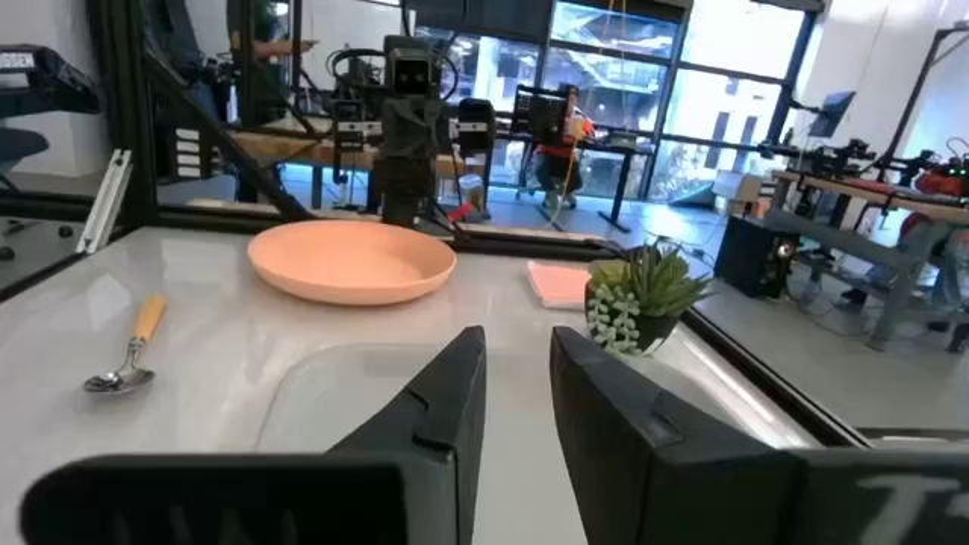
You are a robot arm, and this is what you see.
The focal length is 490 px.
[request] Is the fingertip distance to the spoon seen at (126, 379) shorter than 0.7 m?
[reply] yes
